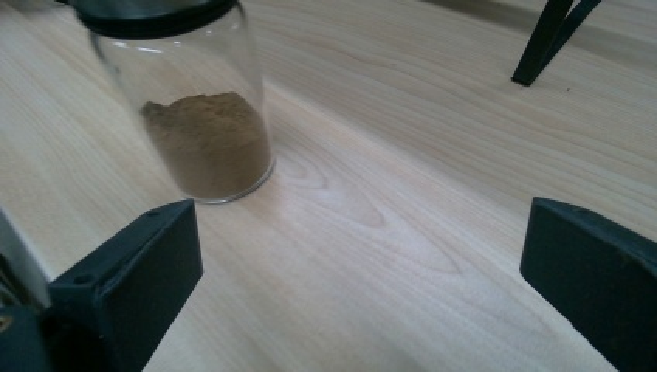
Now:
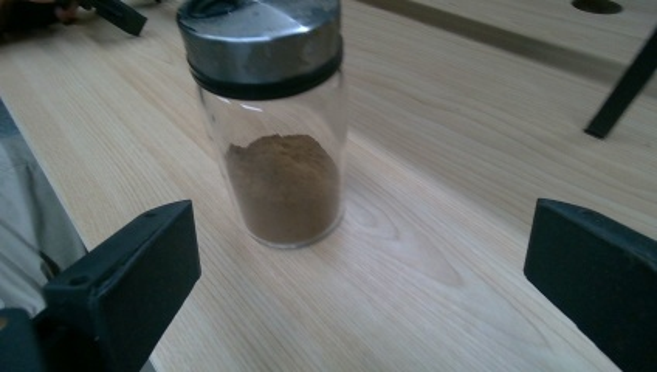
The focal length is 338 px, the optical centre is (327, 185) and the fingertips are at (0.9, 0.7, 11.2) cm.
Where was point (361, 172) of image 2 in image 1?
[294, 128]
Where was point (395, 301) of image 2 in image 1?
[320, 244]
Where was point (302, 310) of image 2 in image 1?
[229, 259]
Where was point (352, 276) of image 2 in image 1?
[279, 224]
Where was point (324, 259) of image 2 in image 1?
[252, 211]
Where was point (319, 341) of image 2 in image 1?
[244, 285]
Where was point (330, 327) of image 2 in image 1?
[255, 272]
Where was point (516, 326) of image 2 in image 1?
[432, 257]
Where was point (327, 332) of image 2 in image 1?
[252, 277]
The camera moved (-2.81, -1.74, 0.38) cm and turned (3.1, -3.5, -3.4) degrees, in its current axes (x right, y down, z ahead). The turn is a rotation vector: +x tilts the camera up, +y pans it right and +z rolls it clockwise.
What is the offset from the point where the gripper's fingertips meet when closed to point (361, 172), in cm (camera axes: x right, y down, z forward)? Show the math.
Match in image 1: (294, 128)
Lens distortion: small
Without the rotation = (294, 128) rotated by (-3.1, 3.5, 3.4) degrees = (318, 146)
Shift in x = 318 - 361 = -43 px
Pixels from centre = 318 - 327 = -9 px
Depth = (focal length · move right - pixels from centre · move ahead) / shift = (338 · (-2.81) - (-9) · 0.38) / (-43) = (-949.78 - (-3.42)) / (-43) = -946.36 / (-43) = 22.0 cm
Right of the camera = (x - centre x) · depth / focal length = (361 - 327) · 22.0 / 338 = 2.2 cm
Down from the camera = (y - centre y) · depth / focal length = (172 - 185) · 22.0 / 338 = -0.8 cm
From the fingertips = (right, down, depth) - fingertips = (2.2, -0.8, 22.0) - (0.9, 0.7, 11.2) = (1.3, -1.5, 10.8) cm
Is that point where the fingertips would close? no
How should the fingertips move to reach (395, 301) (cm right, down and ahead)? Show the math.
Match in image 1: (320, 244)
Lens distortion: small
Without the rotation = (320, 244) rotated by (-3.1, 3.5, 3.4) degrees = (337, 263)
Shift in x = 337 - 395 = -58 px
Pixels from centre = 337 - 327 = 10 px
Depth = (focal length · move right - pixels from centre · move ahead) / shift = (338 · (-2.81) - 10 · 0.38) / (-58) = (-949.78 - 3.8) / (-58) = -953.58 / (-58) = 16.4 cm
Right of the camera = (x - centre x) · depth / focal length = (395 - 327) · 16.4 / 338 = 3.3 cm
Down from the camera = (y - centre y) · depth / focal length = (301 - 185) · 16.4 / 338 = 5.6 cm
From the fingertips = (right, down, depth) - fingertips = (3.3, 5.6, 16.4) - (0.9, 0.7, 11.2) = (2.4, 4.9, 5.2) cm
Is that point where the fingertips would close? no
